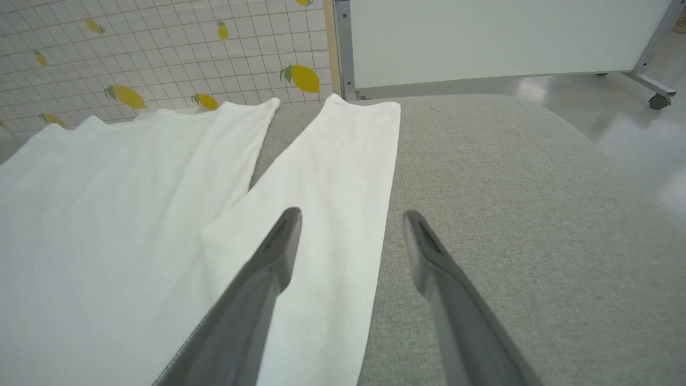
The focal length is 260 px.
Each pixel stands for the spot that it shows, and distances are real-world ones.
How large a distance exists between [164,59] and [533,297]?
3.299 ft

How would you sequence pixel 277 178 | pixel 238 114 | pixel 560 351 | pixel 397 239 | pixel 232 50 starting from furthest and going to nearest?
pixel 232 50 → pixel 238 114 → pixel 277 178 → pixel 397 239 → pixel 560 351

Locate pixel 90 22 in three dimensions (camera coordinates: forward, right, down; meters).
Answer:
(0.688, -0.700, -0.475)

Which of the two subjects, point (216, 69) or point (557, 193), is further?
point (216, 69)

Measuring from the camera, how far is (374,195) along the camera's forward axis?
0.722 feet

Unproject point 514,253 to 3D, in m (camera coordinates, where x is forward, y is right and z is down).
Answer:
(0.174, 0.115, 0.040)

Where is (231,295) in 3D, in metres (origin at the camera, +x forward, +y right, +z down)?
(0.067, -0.028, 0.026)

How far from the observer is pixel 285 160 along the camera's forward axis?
0.861ft

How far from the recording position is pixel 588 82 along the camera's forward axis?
1057 millimetres

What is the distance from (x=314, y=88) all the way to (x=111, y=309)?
2.602 ft

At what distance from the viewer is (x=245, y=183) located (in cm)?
24.1

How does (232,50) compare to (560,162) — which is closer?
(560,162)

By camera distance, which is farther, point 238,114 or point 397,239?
point 238,114

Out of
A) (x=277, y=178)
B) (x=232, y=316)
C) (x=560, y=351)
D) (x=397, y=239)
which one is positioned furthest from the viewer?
(x=277, y=178)

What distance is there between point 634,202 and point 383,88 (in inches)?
36.85

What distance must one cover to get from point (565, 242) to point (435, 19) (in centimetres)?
92.4

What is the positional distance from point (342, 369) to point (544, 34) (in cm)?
121.1

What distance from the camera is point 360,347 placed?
0.142 m

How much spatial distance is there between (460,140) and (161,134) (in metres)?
0.353

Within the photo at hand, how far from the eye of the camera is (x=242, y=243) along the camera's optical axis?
193mm

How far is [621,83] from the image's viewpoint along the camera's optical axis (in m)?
1.029

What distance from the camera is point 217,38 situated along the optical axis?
0.732 metres

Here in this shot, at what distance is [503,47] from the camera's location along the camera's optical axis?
3.017ft
